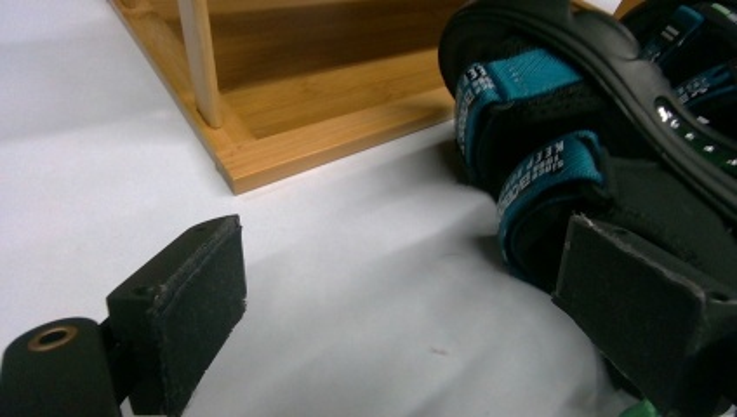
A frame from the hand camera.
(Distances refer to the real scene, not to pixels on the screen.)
- direct distance pixel <99, 237>–pixel <165, 317>: 10.4 centimeters.
- depth reading for pixel <72, 230>: 14.1 centimeters.
- pixel <72, 230> distance from pixel <143, 324>: 11.1 centimeters.
